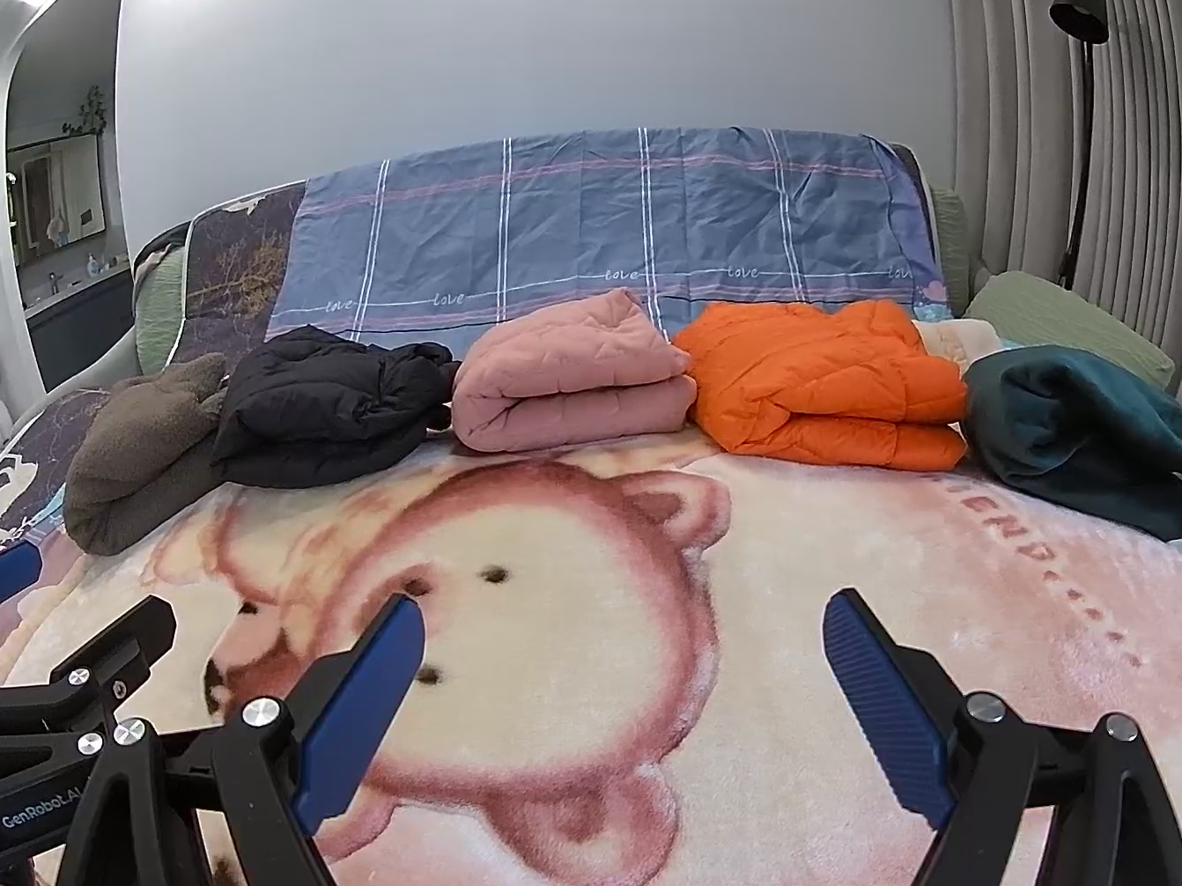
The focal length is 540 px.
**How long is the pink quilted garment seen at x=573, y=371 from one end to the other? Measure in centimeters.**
20.7 cm

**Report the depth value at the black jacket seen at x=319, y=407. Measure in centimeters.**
41.5 cm

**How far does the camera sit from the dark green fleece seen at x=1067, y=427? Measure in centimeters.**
33.6 cm

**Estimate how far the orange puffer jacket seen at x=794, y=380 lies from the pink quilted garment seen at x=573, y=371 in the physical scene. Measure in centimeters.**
18.4 cm

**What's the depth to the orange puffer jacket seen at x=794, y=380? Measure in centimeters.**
40.8 cm

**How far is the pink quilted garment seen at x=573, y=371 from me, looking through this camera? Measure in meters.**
0.460 m

